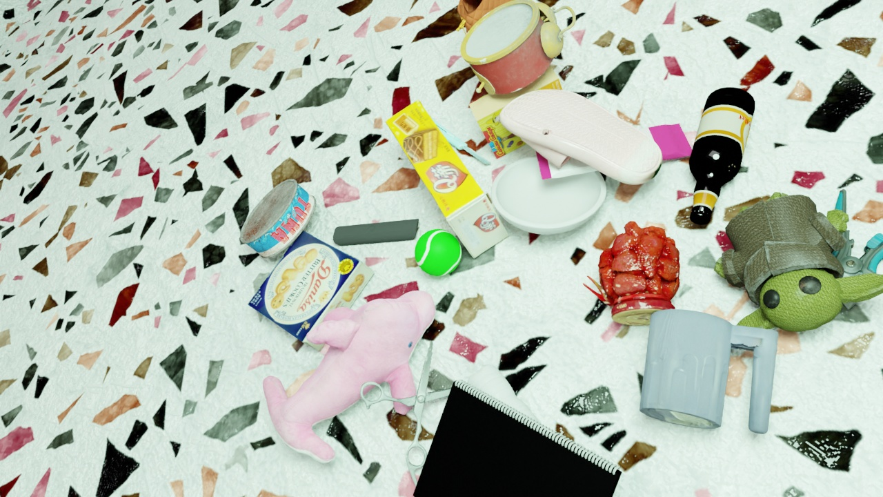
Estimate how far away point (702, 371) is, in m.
0.606
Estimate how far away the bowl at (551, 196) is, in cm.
84.8
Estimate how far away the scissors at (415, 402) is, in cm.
77.1
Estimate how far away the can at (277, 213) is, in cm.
102.3
